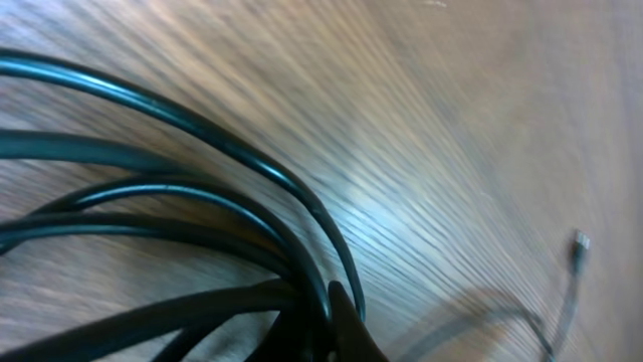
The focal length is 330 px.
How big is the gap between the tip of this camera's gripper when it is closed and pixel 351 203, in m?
0.031

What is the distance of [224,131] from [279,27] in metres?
0.028

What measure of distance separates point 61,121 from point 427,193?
0.366 ft

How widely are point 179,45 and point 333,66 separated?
3.9 centimetres

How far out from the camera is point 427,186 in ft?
0.405

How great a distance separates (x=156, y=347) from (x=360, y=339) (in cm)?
6.0

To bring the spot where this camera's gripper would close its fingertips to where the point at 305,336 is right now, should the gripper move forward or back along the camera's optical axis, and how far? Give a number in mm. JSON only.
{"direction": "back", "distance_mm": 28}

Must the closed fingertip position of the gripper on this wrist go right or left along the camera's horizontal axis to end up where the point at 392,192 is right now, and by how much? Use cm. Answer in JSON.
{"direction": "right", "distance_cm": 2.6}

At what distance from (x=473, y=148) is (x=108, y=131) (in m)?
0.123

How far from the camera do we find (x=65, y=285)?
0.073 m

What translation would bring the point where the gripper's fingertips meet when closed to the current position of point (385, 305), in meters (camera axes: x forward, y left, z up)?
(0.039, -0.027, -0.017)

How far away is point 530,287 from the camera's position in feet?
0.673

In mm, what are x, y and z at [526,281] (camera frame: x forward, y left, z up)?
(198, -126, -61)

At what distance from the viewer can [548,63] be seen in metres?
0.138

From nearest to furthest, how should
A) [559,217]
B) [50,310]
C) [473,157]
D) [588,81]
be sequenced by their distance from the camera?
1. [50,310]
2. [473,157]
3. [588,81]
4. [559,217]

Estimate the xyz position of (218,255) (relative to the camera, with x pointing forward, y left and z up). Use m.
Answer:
(0.088, 0.028, -0.020)

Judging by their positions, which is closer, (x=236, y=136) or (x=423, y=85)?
(x=236, y=136)

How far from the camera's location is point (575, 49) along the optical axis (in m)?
0.145

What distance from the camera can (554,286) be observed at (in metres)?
0.225

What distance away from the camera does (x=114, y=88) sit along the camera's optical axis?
0.064 metres

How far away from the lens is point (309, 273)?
0.283 feet

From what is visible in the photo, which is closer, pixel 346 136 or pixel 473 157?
pixel 346 136

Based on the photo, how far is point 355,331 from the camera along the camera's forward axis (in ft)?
0.210

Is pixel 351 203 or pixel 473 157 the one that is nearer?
pixel 351 203

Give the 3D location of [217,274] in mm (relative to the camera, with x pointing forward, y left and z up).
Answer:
(90, 29, -25)

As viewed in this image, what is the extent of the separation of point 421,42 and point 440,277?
0.333 feet

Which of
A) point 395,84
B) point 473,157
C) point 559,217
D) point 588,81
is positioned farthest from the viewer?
point 559,217
